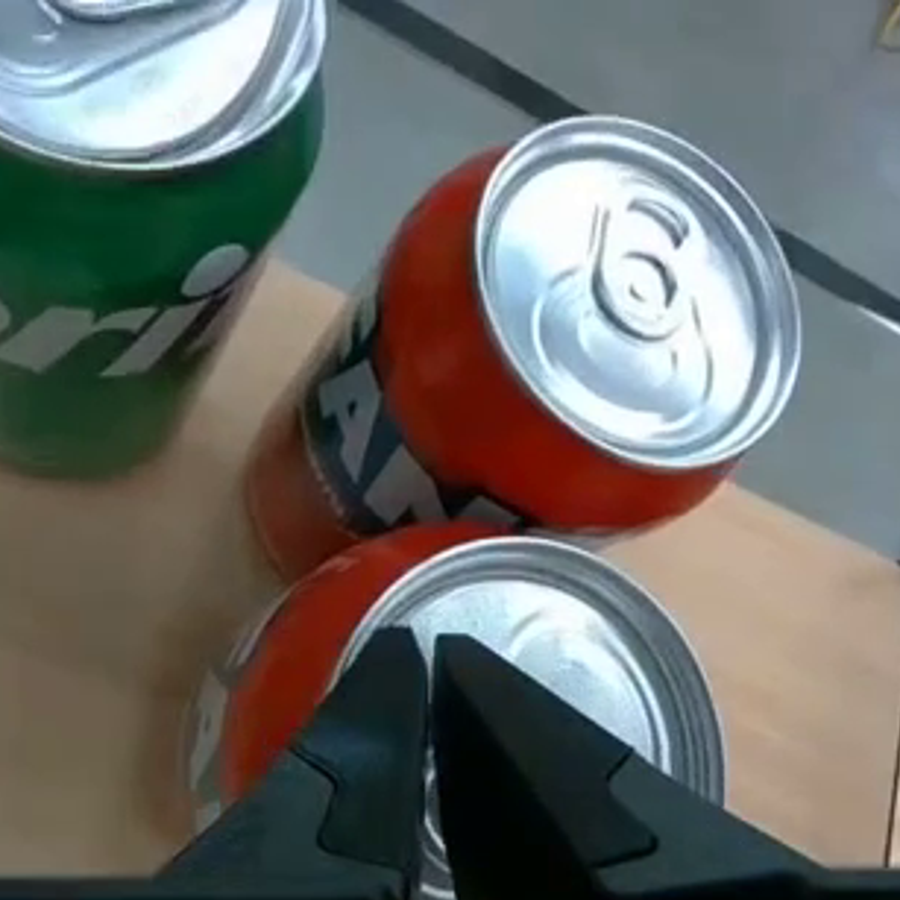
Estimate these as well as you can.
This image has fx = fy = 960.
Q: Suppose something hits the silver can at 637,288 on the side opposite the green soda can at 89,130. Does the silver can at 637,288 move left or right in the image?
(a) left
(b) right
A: (a) left
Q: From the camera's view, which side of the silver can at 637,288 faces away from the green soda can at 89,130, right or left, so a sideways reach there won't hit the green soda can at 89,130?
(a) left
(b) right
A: (b) right
